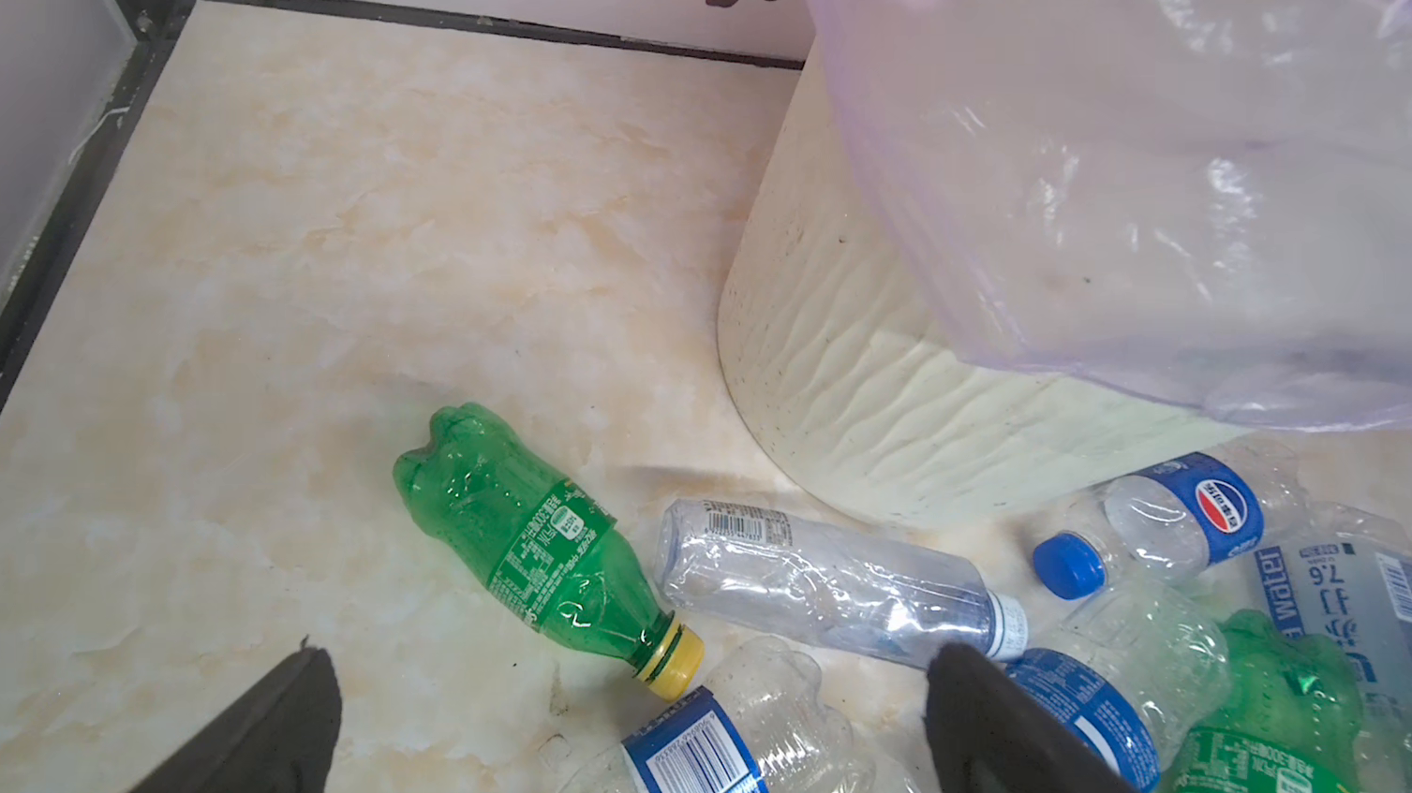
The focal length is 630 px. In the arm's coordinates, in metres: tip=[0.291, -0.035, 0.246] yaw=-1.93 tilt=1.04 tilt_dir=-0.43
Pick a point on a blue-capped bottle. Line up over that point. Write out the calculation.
Blue-capped bottle: pixel (750, 763)
Going straight down, the gripper lands at: (556, 741)
Error right in the image ≈ 0.075 m
Error up in the image ≈ -0.008 m
Image right, in the arm's axes = (cos(yaw), sin(yaw)) = (cos(-1.93), sin(-1.93)) = (-0.352, -0.936)
Image up, in the arm's axes = (-sin(yaw), cos(yaw)) = (0.936, -0.352)
Move = error right × image right + error up × image up = 0.075 × (-0.352, -0.936) + (-0.008) × (0.936, -0.352) = (-0.034, -0.067) m
Target = tip + move = (0.291, -0.035) + (-0.034, -0.067) = (0.257, -0.102) m
Length of the move = √((-0.034)² + (-0.067)²) = 0.075 m
Lined up already (within 0.02 m)? 0.075 ≥ 0.02, so no
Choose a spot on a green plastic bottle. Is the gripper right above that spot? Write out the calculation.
Green plastic bottle: pixel (1262, 783)
Going straight down, the gripper lands at: (556, 741)
Error right in the image ≈ 0.315 m
Error up in the image ≈ -0.019 m
Image right, in the arm's axes = (cos(yaw), sin(yaw)) = (cos(-1.93), sin(-1.93)) = (-0.352, -0.936)
Image up, in the arm's axes = (-sin(yaw), cos(yaw)) = (0.936, -0.352)
Move = error right × image right + error up × image up = 0.315 × (-0.352, -0.936) + (-0.019) × (0.936, -0.352) = (-0.129, -0.288) m
Target = tip + move = (0.291, -0.035) + (-0.129, -0.288) = (0.162, -0.323) m
Length of the move = √((-0.129)² + (-0.288)²) = 0.316 m
Lined up (within 0.02 m)? 0.316 ≥ 0.02, so no
